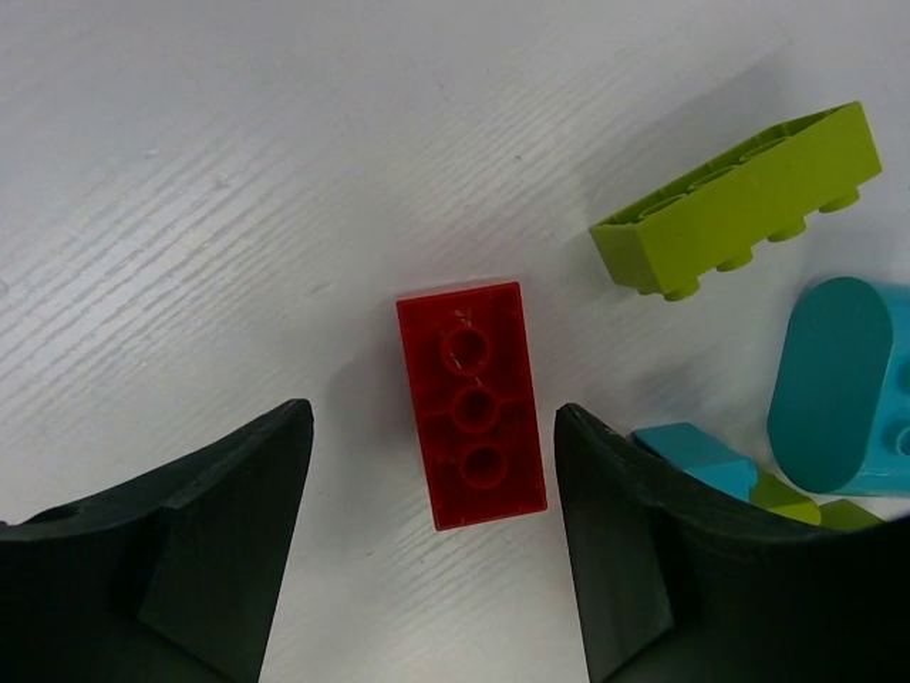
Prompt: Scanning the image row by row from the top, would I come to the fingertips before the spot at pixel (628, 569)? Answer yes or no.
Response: yes

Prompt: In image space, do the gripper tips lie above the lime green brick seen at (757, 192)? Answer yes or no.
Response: no

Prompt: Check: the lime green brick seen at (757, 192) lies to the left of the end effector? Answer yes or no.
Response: no

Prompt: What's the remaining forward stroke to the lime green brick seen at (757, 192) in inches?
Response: 1.2 inches

